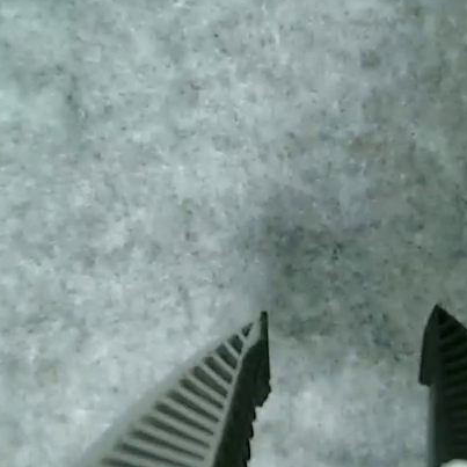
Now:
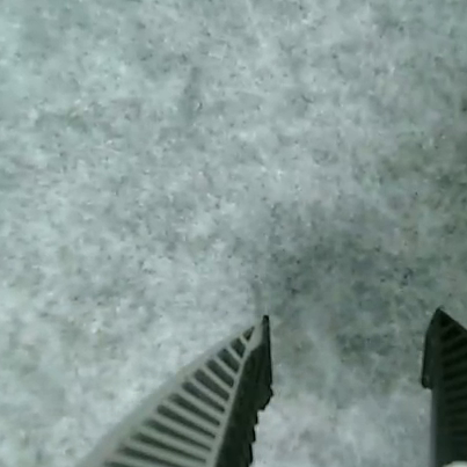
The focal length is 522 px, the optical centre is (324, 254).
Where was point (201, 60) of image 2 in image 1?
[84, 72]
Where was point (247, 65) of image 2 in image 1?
[132, 67]
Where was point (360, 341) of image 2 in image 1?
[304, 325]
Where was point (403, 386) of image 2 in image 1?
[356, 362]
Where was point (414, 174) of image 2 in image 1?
[327, 146]
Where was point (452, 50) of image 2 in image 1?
[342, 7]
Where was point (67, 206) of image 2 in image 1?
out of view
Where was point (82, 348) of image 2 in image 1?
[31, 378]
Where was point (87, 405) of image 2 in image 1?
[47, 431]
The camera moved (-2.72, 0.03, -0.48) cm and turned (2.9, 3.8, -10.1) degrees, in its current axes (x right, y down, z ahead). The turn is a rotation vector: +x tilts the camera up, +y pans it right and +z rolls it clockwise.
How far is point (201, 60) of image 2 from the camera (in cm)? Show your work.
In image 1: (84, 72)
Lens distortion: small
Corrected for the turn = (84, 72) rotated by (-2.9, -3.8, 10.1) degrees = (80, 53)
Shift in x = 80 - 201 = -121 px
Pixels from centre = 80 - 324 = -244 px
Depth = (focal length · move right - pixels from centre · move ahead) / shift = (522 · (-2.72) - (-244) · (-0.48)) / (-121) = (-1419.84 - 117.12) / (-121) = -1536.96 / (-121) = 12.7 cm
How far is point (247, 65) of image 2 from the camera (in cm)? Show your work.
In image 1: (132, 67)
Lens distortion: small
Corrected for the turn = (132, 67) rotated by (-2.9, -3.8, 10.1) degrees = (130, 58)
Shift in x = 130 - 247 = -117 px
Pixels from centre = 130 - 324 = -194 px
Depth = (focal length · move right - pixels from centre · move ahead) / shift = (522 · (-2.72) - (-194) · (-0.48)) / (-117) = (-1419.84 - 93.12) / (-117) = -1512.96 / (-117) = 12.9 cm
